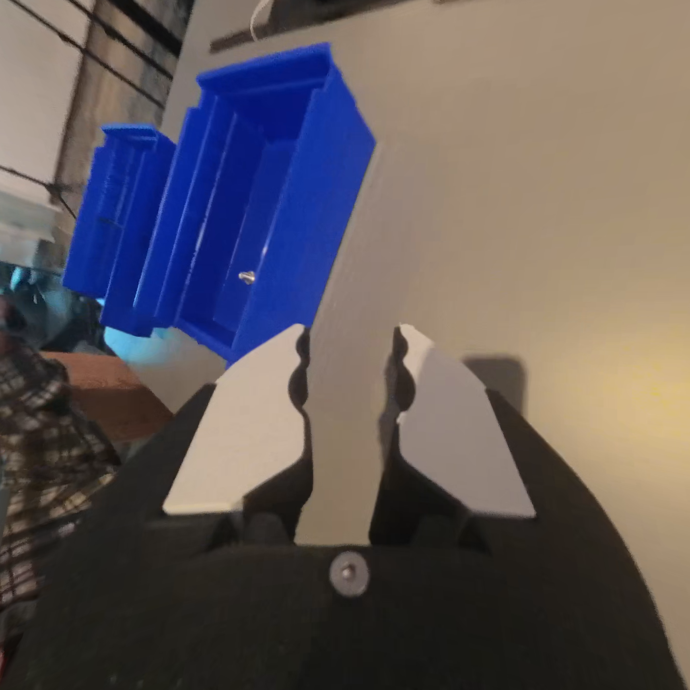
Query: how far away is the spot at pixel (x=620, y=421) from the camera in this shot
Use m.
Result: Roughly 0.204 m.
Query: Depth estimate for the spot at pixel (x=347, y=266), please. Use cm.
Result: Roughly 35.0 cm.
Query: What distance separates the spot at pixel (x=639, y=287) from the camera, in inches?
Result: Roughly 8.1 in.
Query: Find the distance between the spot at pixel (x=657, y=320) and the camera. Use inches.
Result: Roughly 7.9 in.
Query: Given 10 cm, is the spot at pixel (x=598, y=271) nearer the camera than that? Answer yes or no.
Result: No.
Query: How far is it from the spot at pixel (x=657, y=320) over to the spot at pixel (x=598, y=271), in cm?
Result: Roughly 4.7 cm.
